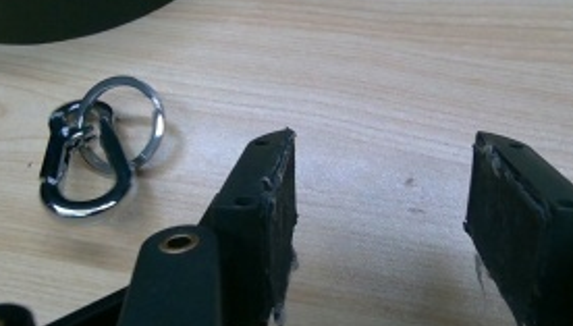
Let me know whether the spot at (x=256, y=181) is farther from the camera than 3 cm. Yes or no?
yes

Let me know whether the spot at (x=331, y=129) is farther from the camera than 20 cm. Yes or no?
no

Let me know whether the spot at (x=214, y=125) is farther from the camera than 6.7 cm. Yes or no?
yes

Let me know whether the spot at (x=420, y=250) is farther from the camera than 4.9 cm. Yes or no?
yes

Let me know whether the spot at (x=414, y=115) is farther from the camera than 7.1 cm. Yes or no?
yes

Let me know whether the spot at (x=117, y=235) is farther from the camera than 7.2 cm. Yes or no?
yes

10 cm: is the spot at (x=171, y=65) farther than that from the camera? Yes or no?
yes

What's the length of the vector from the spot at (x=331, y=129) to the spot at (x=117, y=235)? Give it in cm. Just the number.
6.9

